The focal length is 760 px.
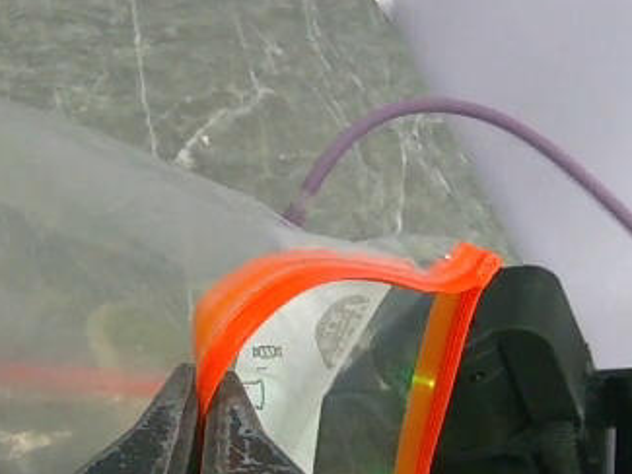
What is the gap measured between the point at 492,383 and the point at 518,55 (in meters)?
0.652

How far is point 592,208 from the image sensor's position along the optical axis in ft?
2.658

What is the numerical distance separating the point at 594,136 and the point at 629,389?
534 millimetres

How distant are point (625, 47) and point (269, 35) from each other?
345mm

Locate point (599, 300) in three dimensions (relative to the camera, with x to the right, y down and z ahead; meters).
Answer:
(0.290, 0.066, 0.808)

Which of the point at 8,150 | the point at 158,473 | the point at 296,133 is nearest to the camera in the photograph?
the point at 158,473

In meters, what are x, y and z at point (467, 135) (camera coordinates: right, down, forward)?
(0.174, -0.117, 0.914)

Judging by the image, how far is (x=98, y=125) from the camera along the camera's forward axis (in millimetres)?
565

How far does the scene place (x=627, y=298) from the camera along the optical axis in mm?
787

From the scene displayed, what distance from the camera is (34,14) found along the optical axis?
591 mm

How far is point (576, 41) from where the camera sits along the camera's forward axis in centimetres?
81.6

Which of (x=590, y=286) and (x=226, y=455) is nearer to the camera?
(x=226, y=455)

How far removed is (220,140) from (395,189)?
193 millimetres

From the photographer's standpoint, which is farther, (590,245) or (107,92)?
(590,245)

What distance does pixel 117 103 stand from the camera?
592 millimetres

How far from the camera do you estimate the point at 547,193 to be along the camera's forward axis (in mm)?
845

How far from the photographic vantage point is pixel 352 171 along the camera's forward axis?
0.724 metres

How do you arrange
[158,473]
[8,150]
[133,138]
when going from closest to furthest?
[158,473] → [8,150] → [133,138]

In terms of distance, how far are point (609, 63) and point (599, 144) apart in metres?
0.079

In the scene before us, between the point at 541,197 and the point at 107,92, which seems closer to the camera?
the point at 107,92

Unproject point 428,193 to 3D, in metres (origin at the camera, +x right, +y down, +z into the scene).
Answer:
(0.111, -0.043, 0.780)

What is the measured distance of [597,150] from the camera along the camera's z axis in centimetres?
80.3

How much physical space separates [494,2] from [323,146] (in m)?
0.306
